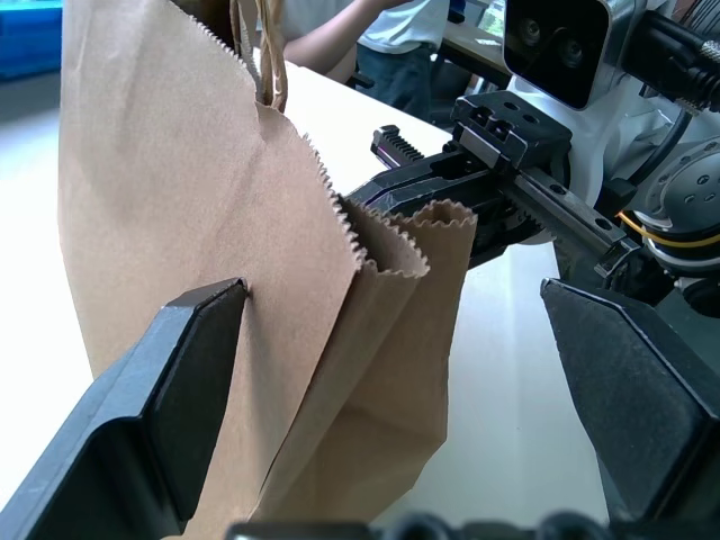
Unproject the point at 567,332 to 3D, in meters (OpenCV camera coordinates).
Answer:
(0.044, 0.013, 0.094)

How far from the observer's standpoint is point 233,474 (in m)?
0.108

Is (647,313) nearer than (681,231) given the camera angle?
Yes

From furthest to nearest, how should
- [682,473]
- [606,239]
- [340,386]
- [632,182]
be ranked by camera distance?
[632,182] > [606,239] > [340,386] > [682,473]

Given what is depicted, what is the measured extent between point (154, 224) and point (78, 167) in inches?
2.15

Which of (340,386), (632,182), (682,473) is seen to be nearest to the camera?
(682,473)

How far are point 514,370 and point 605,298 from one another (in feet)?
0.702

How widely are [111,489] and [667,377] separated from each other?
8.0cm

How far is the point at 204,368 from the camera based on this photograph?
7.6 cm

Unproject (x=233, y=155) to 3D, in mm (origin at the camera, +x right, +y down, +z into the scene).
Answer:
(-30, -27, 105)

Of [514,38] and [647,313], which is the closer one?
[647,313]

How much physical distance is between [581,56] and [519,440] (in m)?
0.189

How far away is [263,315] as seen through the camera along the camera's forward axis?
97 millimetres

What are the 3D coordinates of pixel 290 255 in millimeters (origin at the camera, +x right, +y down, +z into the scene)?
(-14, -3, 92)

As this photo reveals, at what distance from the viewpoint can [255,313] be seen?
99 mm

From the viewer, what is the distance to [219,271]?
0.354ft

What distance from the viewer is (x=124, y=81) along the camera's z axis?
0.430 feet

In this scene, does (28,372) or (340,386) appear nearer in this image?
(340,386)

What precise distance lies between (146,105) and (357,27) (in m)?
0.832

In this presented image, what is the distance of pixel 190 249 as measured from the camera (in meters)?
0.117

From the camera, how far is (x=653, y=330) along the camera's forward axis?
0.235 ft

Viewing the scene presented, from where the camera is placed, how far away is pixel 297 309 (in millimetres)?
87

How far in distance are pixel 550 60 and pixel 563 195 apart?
0.177 ft
